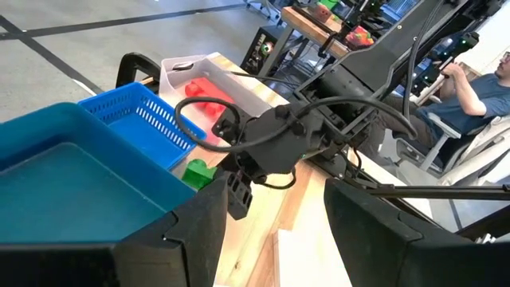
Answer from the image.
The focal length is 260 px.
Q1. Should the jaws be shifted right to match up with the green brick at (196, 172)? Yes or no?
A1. no

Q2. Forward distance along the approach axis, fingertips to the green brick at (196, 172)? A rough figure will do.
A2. 0.26 meters

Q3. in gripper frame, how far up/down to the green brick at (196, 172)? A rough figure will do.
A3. down: 0.12 meters

